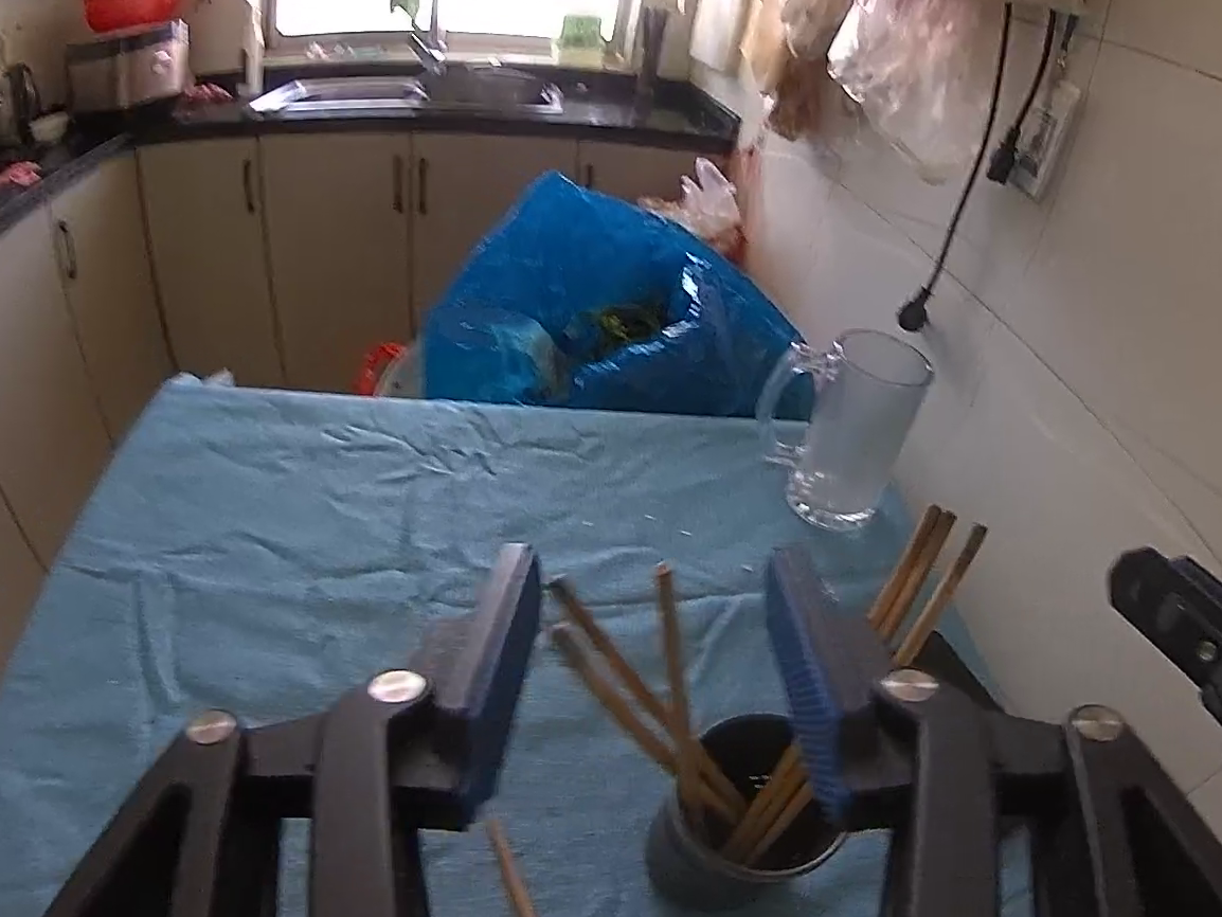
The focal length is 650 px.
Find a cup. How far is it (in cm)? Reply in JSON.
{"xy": [869, 379], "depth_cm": 45.4}
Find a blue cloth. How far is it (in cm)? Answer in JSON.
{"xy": [264, 552], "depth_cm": 39.6}
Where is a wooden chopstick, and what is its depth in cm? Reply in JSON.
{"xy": [522, 900], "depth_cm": 24.9}
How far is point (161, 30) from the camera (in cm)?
100.0
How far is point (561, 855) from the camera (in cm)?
27.9
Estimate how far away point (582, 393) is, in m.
0.644
